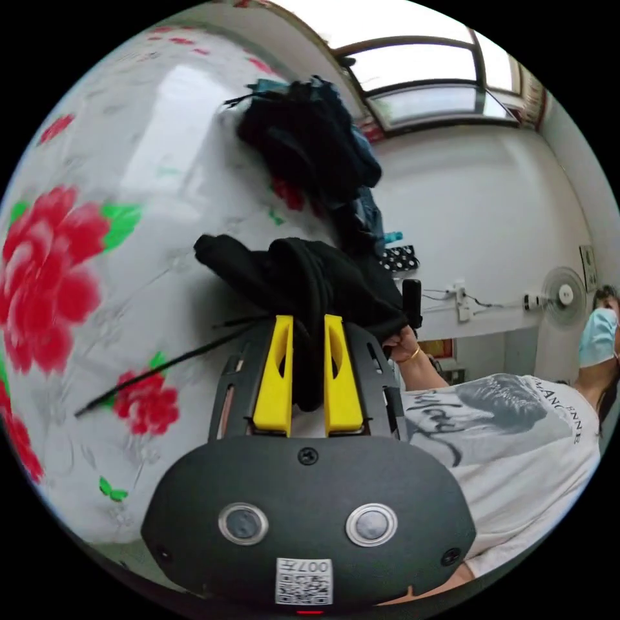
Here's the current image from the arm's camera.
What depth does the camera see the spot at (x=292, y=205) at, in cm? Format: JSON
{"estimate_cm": 41.8}

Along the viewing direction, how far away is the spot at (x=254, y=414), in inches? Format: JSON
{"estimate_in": 2.5}

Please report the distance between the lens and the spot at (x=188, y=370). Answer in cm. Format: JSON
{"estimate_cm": 18.4}

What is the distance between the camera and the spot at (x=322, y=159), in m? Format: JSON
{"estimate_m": 0.370}

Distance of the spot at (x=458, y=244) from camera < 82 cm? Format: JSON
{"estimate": false}

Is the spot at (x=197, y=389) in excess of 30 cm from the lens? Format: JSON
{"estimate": false}

